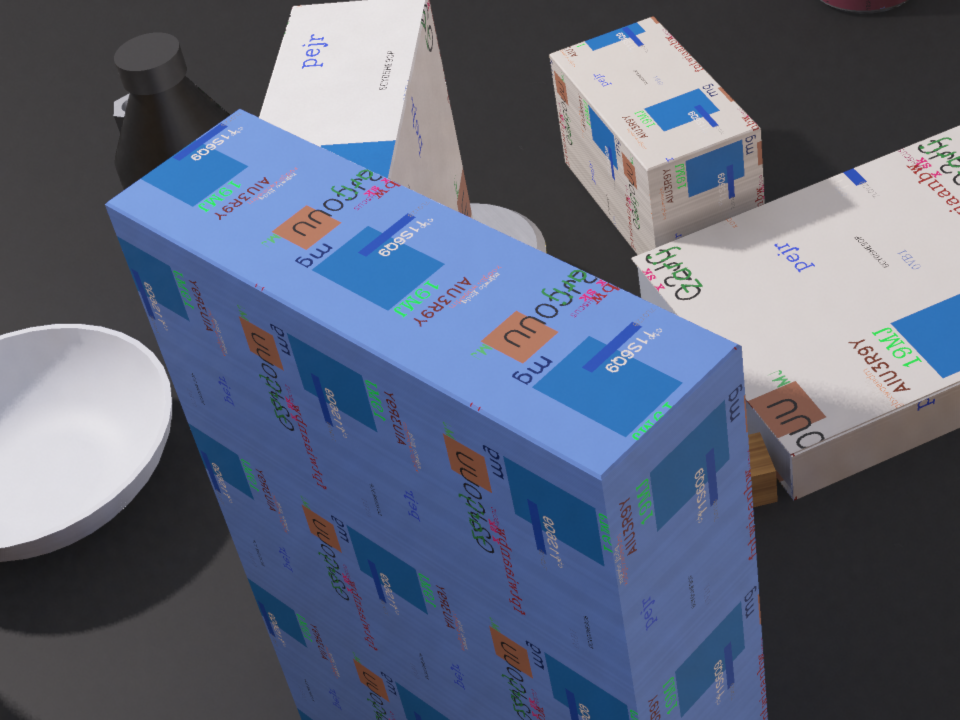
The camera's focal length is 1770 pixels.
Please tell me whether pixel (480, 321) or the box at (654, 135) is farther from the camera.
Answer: the box at (654, 135)
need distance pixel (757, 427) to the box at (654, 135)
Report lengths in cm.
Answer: about 16.1cm
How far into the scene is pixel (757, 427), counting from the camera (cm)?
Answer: about 79.4cm
